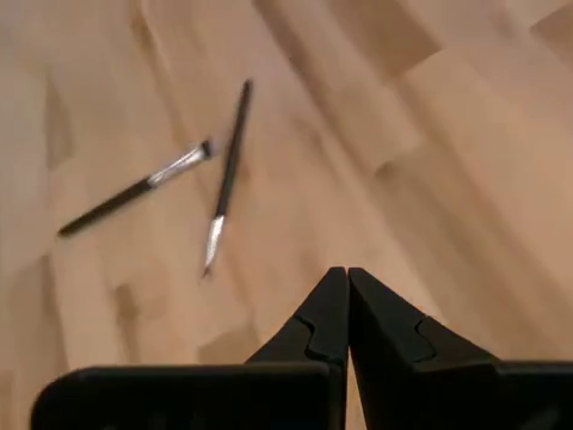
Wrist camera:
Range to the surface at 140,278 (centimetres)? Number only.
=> 25.9
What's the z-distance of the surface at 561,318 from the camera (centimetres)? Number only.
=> 16.7
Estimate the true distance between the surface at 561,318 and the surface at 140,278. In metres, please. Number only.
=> 0.239
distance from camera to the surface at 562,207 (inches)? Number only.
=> 7.2
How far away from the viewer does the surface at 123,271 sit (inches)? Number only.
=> 10.5
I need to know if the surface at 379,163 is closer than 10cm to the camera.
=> no
